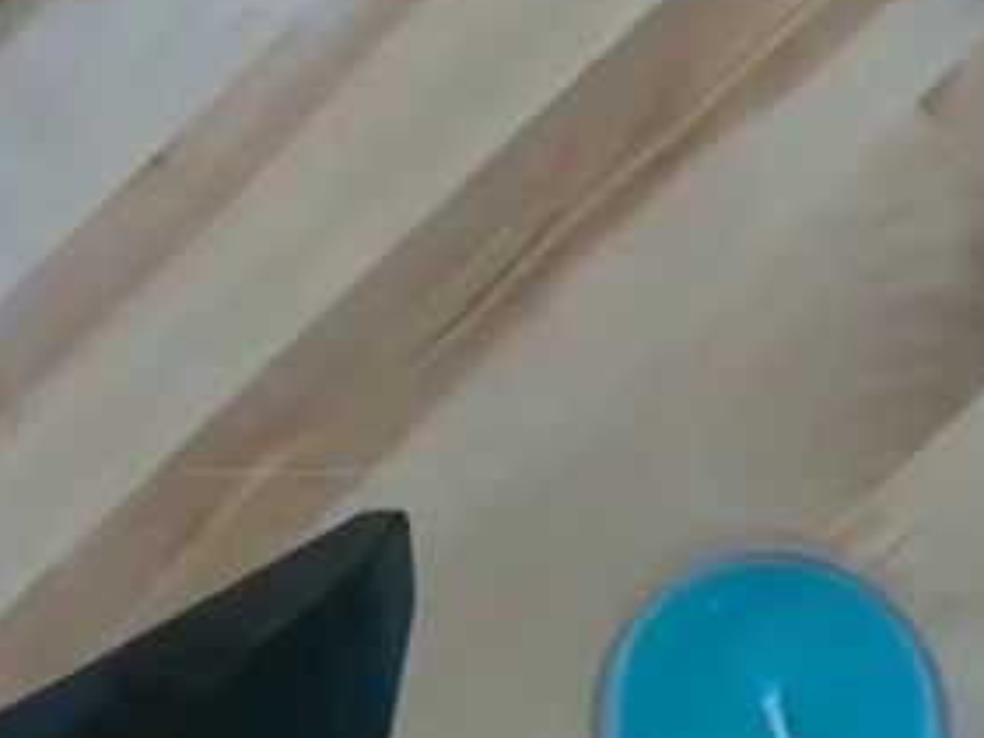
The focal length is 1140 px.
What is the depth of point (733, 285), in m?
0.205
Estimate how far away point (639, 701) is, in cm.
16.7
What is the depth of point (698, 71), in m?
0.207
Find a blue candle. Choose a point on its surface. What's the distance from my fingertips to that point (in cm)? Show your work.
Where the fingertips would meet: at (748, 562), depth ≈ 11.0 cm
Blue candle: at (768, 701), depth ≈ 16.6 cm
Forward = object depth - fingertip depth = 16.6 - 11.0 = 5.6 cm
Right of the fingertips ≈ 0.8 cm
Down from the fingertips ≈ 3.0 cm
Distance = √(forward² + right² + down²) = √(5.6² + 0.8² + 3.0²) = 6.4 cm
